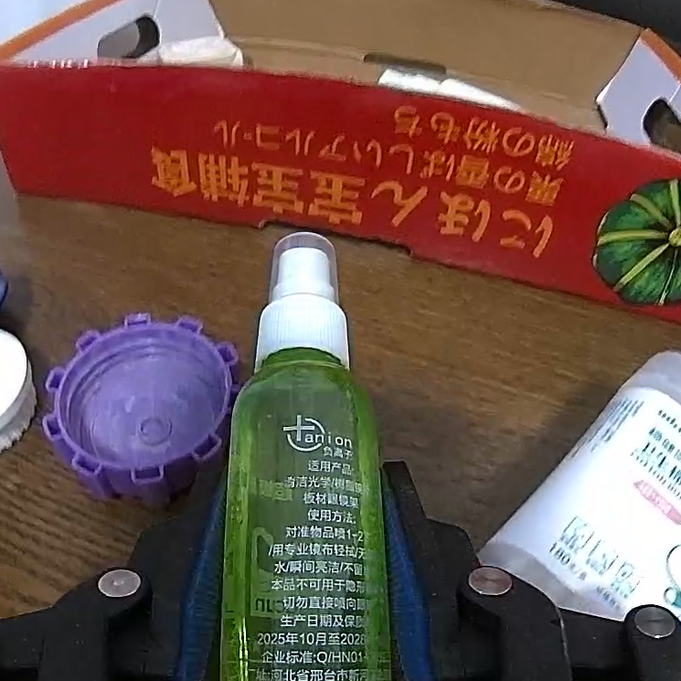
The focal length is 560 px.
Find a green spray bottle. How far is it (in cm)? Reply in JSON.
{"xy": [303, 599], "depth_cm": 8.6}
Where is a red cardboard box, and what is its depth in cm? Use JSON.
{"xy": [552, 186], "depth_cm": 16.9}
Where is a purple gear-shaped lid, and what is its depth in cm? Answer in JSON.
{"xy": [136, 418], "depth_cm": 14.3}
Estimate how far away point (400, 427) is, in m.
0.160
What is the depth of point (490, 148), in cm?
16.6
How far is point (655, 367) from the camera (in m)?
0.122
